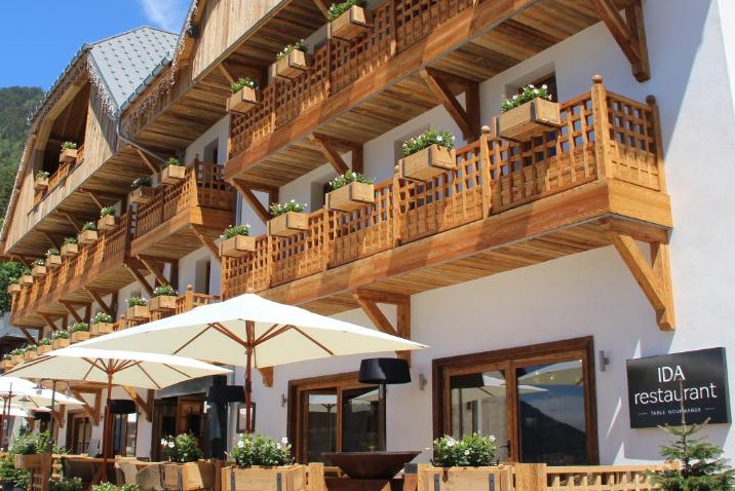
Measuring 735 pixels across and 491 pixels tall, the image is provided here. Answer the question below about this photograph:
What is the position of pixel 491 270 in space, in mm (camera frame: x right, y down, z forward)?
(1714, 347, 12621)

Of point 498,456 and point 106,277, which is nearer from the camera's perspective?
point 498,456

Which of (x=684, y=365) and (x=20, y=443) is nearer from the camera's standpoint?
(x=684, y=365)

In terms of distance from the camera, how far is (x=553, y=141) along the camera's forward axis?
417 inches

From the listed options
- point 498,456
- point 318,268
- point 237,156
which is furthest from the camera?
point 237,156

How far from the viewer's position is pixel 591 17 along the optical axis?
11.8m

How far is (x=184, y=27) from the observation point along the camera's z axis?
19.8 m

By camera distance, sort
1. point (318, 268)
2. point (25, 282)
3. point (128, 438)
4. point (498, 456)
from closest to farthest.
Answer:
point (498, 456), point (318, 268), point (128, 438), point (25, 282)

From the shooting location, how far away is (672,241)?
1065 cm

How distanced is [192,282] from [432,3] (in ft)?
40.1

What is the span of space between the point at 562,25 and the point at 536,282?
347cm

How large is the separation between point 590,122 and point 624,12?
1.60 metres

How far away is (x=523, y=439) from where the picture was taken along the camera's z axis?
39.6ft

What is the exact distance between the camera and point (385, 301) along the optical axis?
1433cm

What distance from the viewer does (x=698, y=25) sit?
10.9 m

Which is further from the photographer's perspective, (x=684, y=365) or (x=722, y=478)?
(x=684, y=365)

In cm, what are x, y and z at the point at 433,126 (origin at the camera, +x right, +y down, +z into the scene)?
(109, -195, 1484)

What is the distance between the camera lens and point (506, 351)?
492 inches

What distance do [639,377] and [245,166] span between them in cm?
957

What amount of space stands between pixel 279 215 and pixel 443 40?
448 centimetres

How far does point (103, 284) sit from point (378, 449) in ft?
50.4

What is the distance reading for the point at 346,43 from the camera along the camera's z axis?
50.5 feet

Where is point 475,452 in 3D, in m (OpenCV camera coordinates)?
(1.06, 2.02, 8.93)
